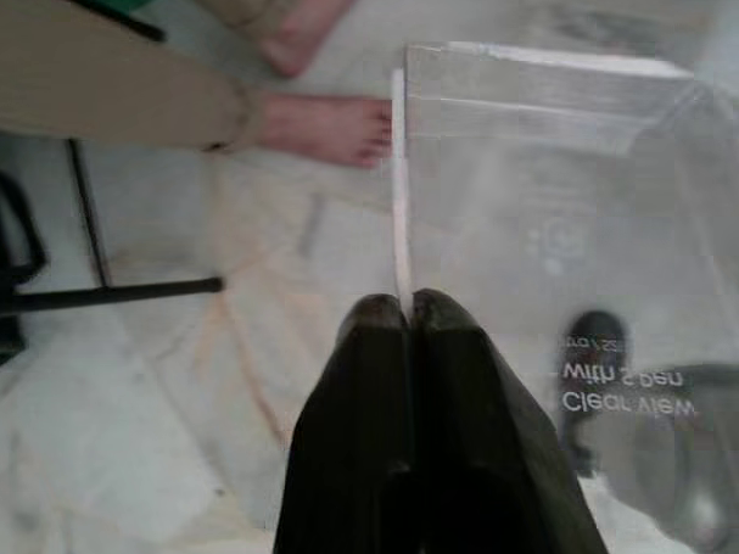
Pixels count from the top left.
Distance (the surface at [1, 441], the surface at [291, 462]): 111 centimeters
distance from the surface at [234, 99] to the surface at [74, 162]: 25 centimeters
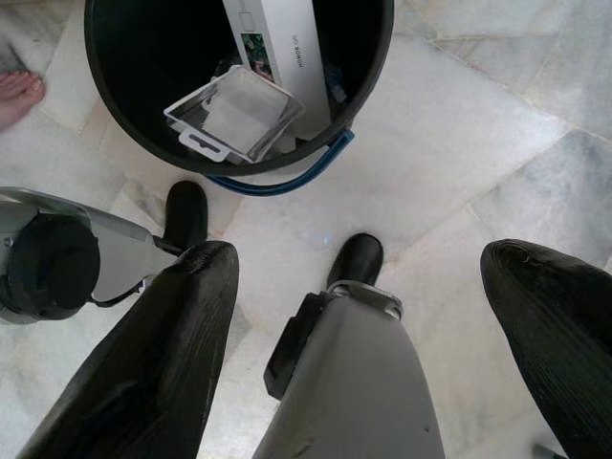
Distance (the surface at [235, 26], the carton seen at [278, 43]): 6 centimeters
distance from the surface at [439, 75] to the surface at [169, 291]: 62 centimeters
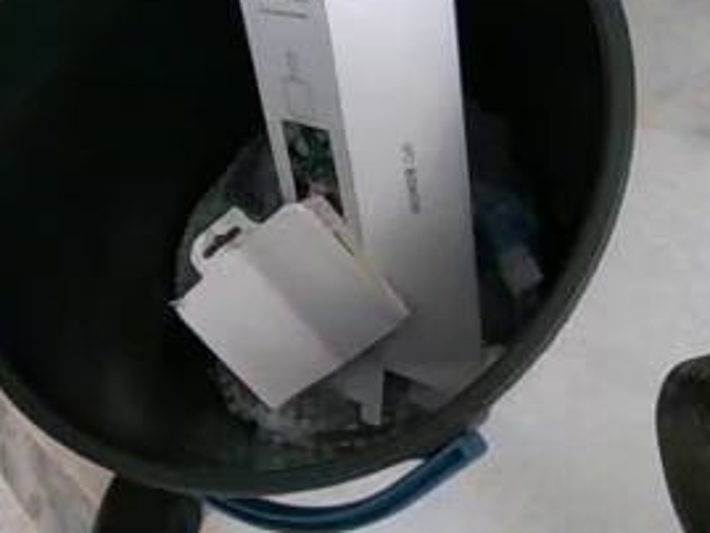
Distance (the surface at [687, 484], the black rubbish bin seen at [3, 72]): 43 centimeters
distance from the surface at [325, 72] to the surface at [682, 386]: 41 centimeters
